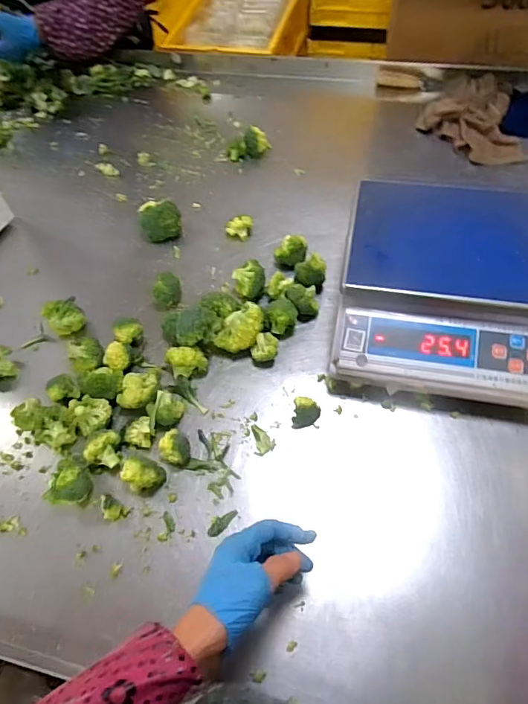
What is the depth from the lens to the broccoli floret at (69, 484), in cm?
56.6
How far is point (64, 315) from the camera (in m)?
0.680
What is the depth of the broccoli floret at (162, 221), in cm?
80.2
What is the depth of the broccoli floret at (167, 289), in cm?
72.4
